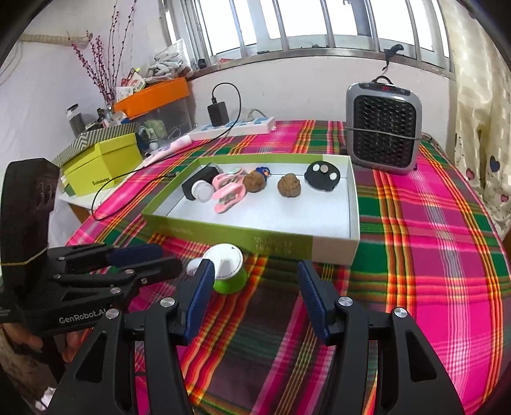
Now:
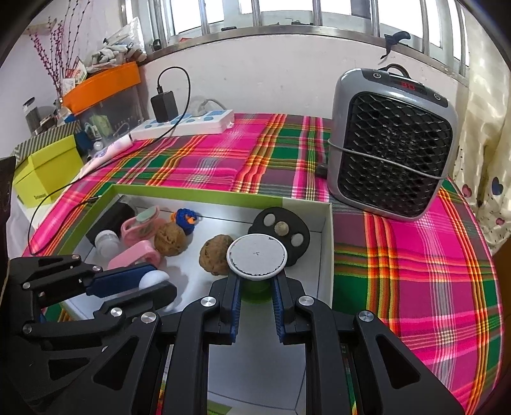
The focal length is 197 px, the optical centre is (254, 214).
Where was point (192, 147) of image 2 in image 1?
[248, 142]
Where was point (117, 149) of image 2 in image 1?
[179, 145]
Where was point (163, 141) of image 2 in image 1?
[220, 140]
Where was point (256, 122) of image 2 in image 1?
[293, 126]
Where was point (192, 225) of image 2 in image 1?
[266, 176]
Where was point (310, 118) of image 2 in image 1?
[333, 122]
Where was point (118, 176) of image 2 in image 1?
[189, 161]
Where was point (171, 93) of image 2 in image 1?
[223, 103]
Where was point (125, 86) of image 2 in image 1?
[178, 97]
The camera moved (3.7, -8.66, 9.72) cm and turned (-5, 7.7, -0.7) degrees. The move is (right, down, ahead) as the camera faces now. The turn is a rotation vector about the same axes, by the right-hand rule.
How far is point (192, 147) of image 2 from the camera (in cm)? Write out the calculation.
Same point in image 1: (248, 142)
Lens distortion: too large to triangulate
Estimated depth ~ 30.5 cm
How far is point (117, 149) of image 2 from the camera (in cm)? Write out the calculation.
Same point in image 1: (179, 145)
Lens distortion: too large to triangulate
Estimated depth ~ 33.4 cm
